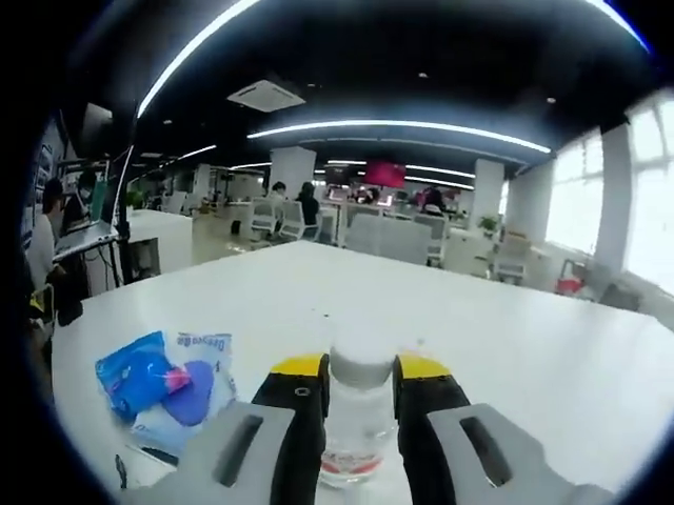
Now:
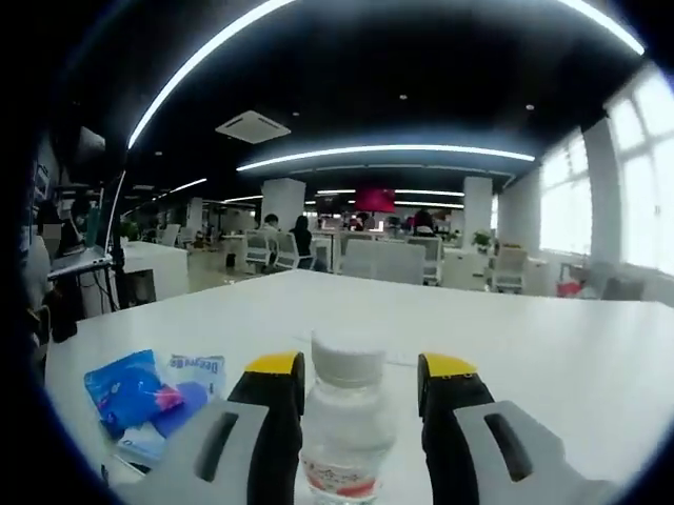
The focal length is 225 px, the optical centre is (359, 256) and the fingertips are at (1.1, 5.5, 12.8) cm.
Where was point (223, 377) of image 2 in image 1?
[230, 354]
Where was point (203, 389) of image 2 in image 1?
[210, 368]
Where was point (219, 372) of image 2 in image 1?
[225, 350]
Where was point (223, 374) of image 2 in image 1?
[230, 351]
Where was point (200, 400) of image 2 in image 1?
[208, 379]
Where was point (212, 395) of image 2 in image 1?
[218, 373]
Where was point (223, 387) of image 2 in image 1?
[229, 365]
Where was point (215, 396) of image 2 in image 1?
[221, 374]
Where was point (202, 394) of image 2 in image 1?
[209, 372]
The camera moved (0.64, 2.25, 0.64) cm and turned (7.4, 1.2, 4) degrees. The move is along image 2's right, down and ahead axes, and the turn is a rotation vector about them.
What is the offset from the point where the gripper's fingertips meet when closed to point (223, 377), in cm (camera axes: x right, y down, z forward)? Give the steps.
Same point in image 1: (230, 354)
Lens distortion: too large to triangulate
Estimated depth ≈ 23.9 cm
Right of the camera ≈ -19.2 cm
Down from the camera ≈ 17.1 cm
From the fingertips = (right, down, depth) - fingertips = (-19.2, 17.1, 23.9) - (1.1, 5.5, 12.8) = (-20.3, 11.6, 11.1) cm
Is that point where the fingertips would close? no
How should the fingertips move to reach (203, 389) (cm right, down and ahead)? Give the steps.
Same point in image 1: (210, 368)
Lens distortion: too large to triangulate
Estimated depth ≈ 20.1 cm
Right of the camera ≈ -20.6 cm
Down from the camera ≈ 17.6 cm
From the fingertips = (right, down, depth) - fingertips = (-20.6, 17.6, 20.1) - (1.1, 5.5, 12.8) = (-21.7, 12.1, 7.3) cm
Is that point where the fingertips would close? no
